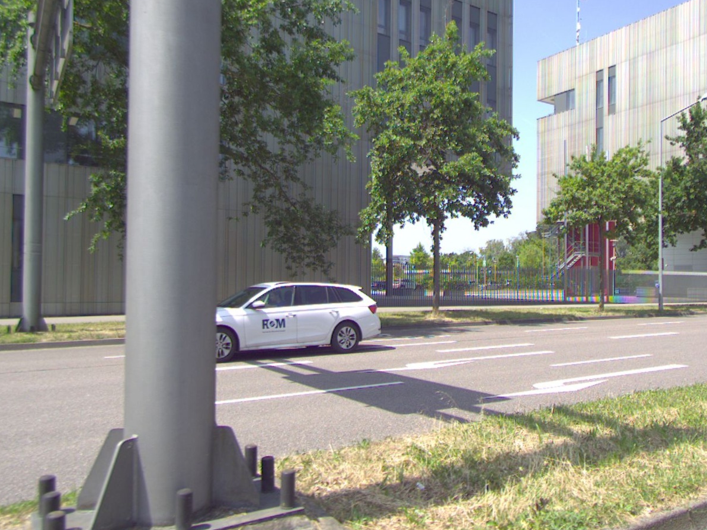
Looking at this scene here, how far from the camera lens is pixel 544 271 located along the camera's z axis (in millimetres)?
34861

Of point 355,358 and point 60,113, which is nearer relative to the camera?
point 355,358

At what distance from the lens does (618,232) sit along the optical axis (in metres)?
27.1

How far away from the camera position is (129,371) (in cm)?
940

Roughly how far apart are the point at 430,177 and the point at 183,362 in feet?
46.4

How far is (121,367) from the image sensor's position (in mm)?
9643

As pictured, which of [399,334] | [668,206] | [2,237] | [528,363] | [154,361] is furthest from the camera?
[668,206]

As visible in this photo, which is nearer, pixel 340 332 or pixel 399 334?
pixel 340 332

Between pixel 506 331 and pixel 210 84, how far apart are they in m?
14.3

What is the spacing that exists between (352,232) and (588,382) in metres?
16.2

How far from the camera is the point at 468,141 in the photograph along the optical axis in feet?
67.2

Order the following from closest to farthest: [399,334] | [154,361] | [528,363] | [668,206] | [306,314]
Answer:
[528,363], [154,361], [306,314], [399,334], [668,206]

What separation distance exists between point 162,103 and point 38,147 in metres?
14.9

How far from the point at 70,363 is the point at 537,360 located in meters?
7.96

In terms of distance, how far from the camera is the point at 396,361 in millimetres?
9963

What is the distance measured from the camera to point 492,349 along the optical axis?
11581 millimetres

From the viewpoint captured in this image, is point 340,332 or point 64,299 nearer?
point 340,332

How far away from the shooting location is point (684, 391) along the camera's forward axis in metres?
5.73

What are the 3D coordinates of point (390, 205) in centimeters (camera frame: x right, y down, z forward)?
(142, -219, 2212)

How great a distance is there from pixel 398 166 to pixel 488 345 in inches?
483

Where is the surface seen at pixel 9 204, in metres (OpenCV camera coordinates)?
(-12.04, -2.05, 21.06)

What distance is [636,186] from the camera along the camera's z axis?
25.0 metres

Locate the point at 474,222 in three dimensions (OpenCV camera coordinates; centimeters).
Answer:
(449, -151, 2127)
